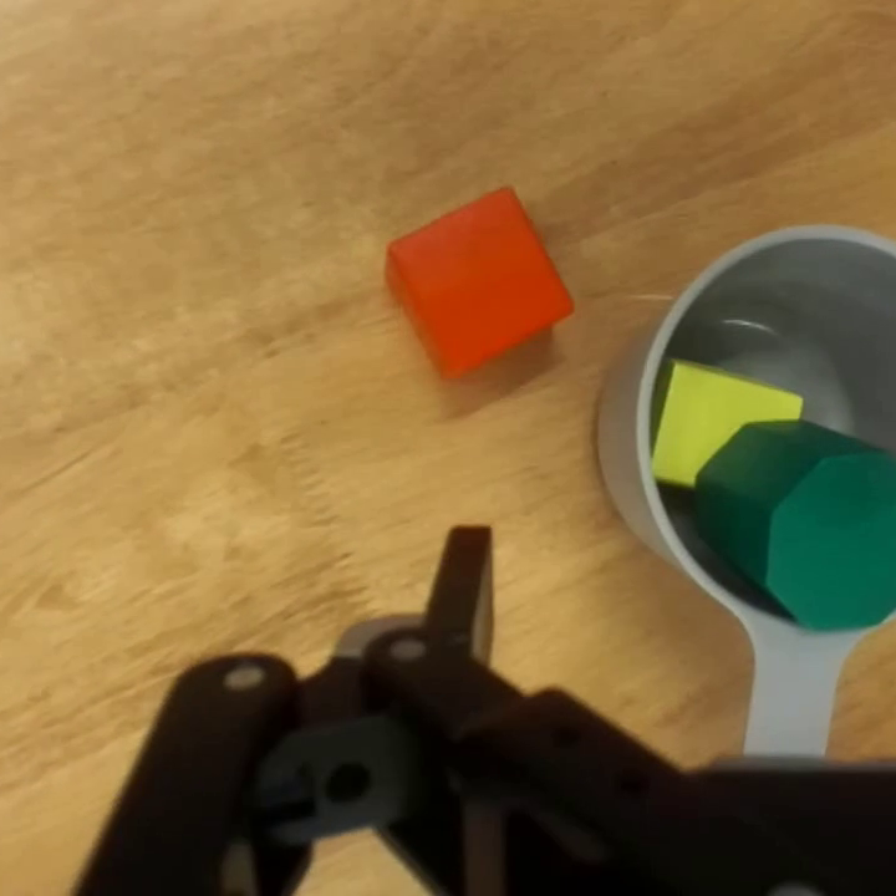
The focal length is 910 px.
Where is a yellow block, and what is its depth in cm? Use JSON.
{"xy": [717, 400], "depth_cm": 21.4}
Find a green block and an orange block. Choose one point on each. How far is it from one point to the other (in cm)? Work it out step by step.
Green block: at (816, 524), depth ~ 17.8 cm
Orange block: at (474, 278), depth ~ 20.6 cm
Gap in the image plane ~ 8.7 cm
Depth gap = 20.6 - 17.8 = 2.8 cm
Distance = sqrt(gap in the image plane**2 + depth gap**2) = sqrt(8.7**2 + 2.8**2) = 9.1 cm
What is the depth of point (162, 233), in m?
0.219
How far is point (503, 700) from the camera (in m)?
0.098
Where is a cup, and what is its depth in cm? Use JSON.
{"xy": [823, 312], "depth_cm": 23.1}
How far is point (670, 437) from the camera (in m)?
0.212
